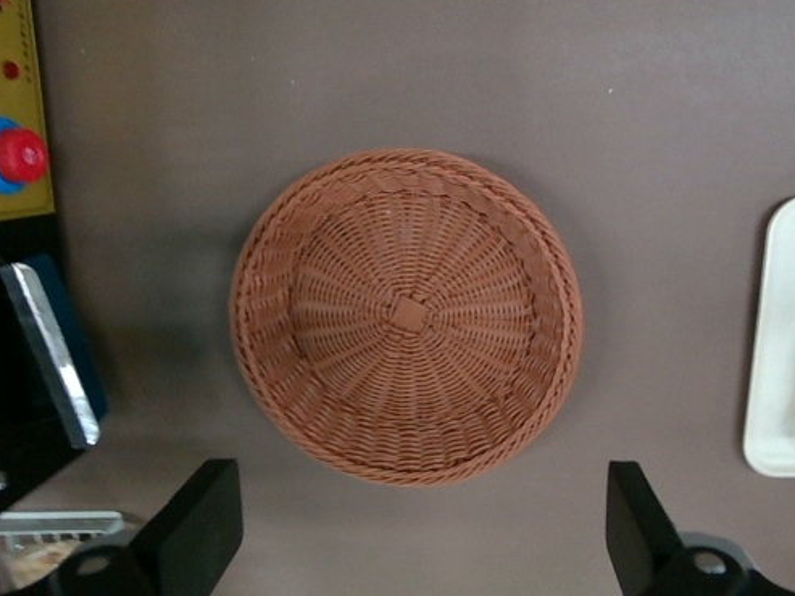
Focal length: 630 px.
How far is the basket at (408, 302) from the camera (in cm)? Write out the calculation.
Physical span ~ 28.9 cm
Edge pixels: (233, 317), (581, 317)
Apparent span = 581 - 233 = 348 px
Depth = focal length * physical span / apparent span = 630 * 28.9 / 348 = 52.3 cm
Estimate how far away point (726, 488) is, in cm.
60.3
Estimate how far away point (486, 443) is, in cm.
55.4
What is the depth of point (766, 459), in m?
0.59
